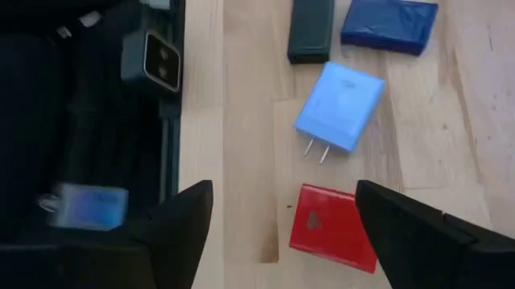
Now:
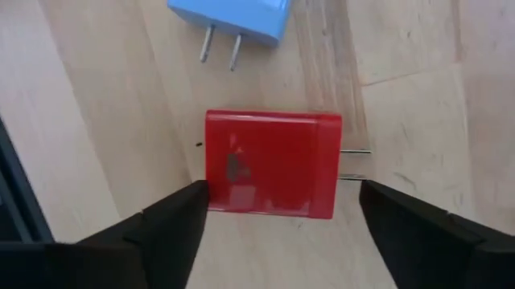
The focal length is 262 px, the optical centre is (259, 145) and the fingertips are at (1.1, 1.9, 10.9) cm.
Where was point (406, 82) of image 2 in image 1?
[439, 191]
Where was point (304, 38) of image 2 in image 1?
[368, 154]
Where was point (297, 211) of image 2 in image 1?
[349, 261]
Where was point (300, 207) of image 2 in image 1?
[351, 259]
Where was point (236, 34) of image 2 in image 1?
[327, 145]
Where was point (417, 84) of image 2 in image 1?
[447, 194]
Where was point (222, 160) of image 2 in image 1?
[306, 214]
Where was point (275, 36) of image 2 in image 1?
[349, 150]
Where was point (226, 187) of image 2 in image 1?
[304, 232]
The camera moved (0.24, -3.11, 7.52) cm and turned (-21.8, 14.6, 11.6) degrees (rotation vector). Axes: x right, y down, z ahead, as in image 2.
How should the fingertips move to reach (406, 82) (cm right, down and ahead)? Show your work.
Match in image 1: (439, 191)
Lens distortion: small
Corrected for the turn = (439, 191) rotated by (21.8, -14.6, -11.6) degrees = (352, 63)
Disparity in x = 352 - 406 = -54 px
Pixels from centre = 352 - 259 = 93 px
Depth = (focal length · move right - pixels from centre · move ahead) / disparity = (262 · 0.24 - 93 · 7.52) / (-54) = (62.88 - 699.36) / (-54) = -636.48 / (-54) = 11.8 cm
Right of the camera = (x - centre x) · depth / focal length = (406 - 259) · 11.8 / 262 = 6.6 cm
Down from the camera = (y - centre y) · depth / focal length = (82 - 145) · 11.8 / 262 = -2.8 cm
From the fingertips = (right, down, depth) - fingertips = (6.6, -2.8, 11.8) - (1.1, 1.9, 10.9) = (5.5, -4.7, 0.9) cm
Would closing now pinch that exact spot? no
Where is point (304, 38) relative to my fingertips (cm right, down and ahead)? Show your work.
Match in image 1: (368, 154)
Lens distortion: small
Corrected for the turn = (368, 154) rotated by (21.8, -14.6, -11.6) degrees = (290, 38)
Disparity in x = 290 - 304 = -14 px
Pixels from centre = 290 - 259 = 31 px
Depth = (focal length · move right - pixels from centre · move ahead) / disparity = (262 · 0.24 - 31 · 7.52) / (-14) = (62.88 - 233.12) / (-14) = -170.24 / (-14) = 12.2 cm
Right of the camera = (x - centre x) · depth / focal length = (304 - 259) · 12.2 / 262 = 2.1 cm
Down from the camera = (y - centre y) · depth / focal length = (38 - 145) · 12.2 / 262 = -5.0 cm
From the fingertips = (right, down, depth) - fingertips = (2.1, -5.0, 12.2) - (1.1, 1.9, 10.9) = (1.0, -6.9, 1.3) cm
Would closing now pinch that exact spot? no
